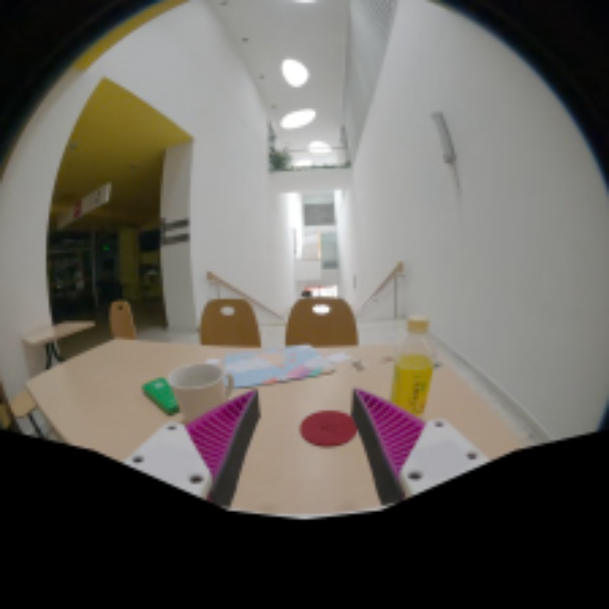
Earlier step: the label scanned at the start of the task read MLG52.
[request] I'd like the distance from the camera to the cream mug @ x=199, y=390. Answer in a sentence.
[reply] The image puts the cream mug @ x=199, y=390 at a depth of 0.28 m.
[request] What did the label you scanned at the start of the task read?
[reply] MLG52
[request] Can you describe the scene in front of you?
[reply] I'm looking across a light wooden table with a white mug, a green object, some colourful paper, a dark red disc and a bottle of yellow liquid on it. Two brown chairs stand on the far side, in a tall white-walled space with round ceiling lights. There is a dark area under a yellow ceiling on the left, and handrails lead towards a bright opening at the back.
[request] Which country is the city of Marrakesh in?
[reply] Marrakesh is in Morocco.
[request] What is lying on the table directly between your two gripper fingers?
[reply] A dark red round disc, like a coaster
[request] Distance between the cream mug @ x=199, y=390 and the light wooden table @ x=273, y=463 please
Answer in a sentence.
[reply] Going straight from the cream mug @ x=199, y=390 to the light wooden table @ x=273, y=463 covers 0.14 m.
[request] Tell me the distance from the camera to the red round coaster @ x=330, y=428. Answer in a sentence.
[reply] The red round coaster @ x=330, y=428 has a depth from the camera of 0.33 m.
